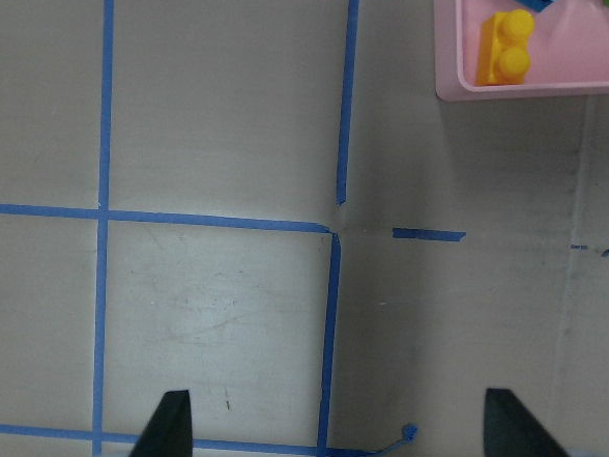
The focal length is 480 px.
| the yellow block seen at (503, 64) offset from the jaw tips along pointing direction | 0.280 m |
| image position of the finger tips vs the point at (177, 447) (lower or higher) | Higher |
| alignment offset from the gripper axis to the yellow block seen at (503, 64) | Right by 0.160 m, up by 0.165 m |
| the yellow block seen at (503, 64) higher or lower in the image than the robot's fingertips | Higher |
